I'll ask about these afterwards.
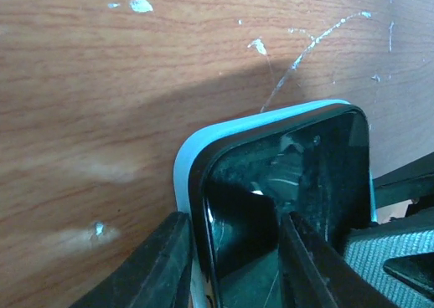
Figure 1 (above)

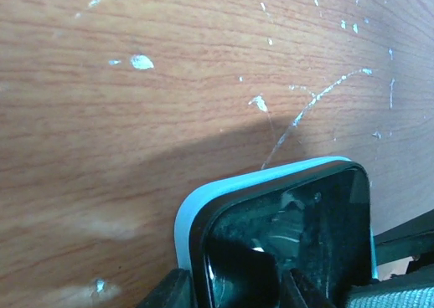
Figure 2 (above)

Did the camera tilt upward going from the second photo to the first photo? no
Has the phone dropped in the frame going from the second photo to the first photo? no
